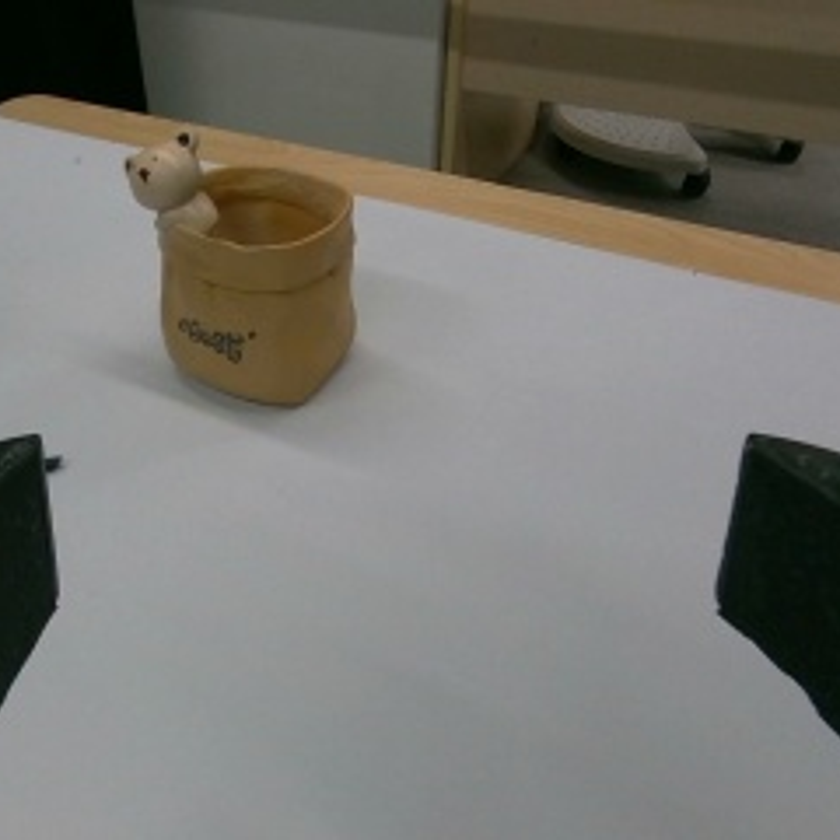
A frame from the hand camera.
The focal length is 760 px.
Query: What depth would a depth sensor at the camera report for the pot near (260, 292)? Answer in a sentence.
Result: It's 11 in away.
Query: I'm curious how wide the pot near (260, 292) is. Tell me briefly.
Result: 3 in
